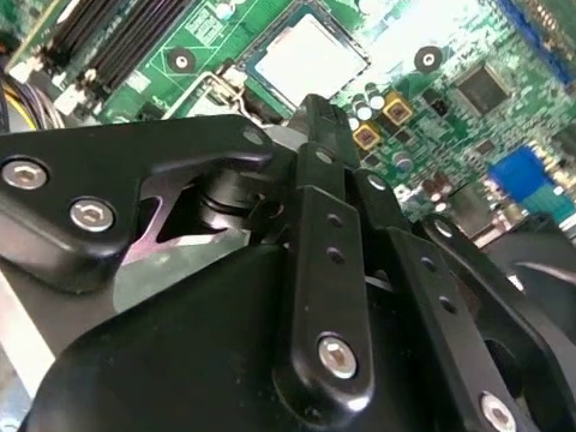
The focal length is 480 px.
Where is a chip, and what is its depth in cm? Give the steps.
Pixel: (479, 85)
Edge pixels: (467, 101), (497, 79)
Apparent size = √((497 - 467)² + (101 - 79)²) = 37 px
Physical size ≈ 1.6 cm
Distance from the camera = focal length × physical size / apparent size = 480 × 1.6 / 37 = 20.8 cm
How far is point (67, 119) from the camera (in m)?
0.224
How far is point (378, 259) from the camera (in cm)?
10.1
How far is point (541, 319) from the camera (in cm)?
10.2
